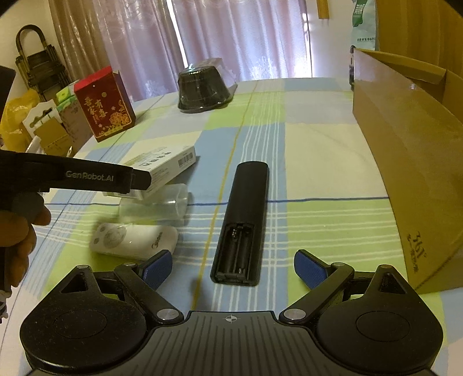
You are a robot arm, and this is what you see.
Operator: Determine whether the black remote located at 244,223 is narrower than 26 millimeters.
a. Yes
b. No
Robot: b. No
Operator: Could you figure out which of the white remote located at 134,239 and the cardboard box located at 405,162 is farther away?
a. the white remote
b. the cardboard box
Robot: a. the white remote
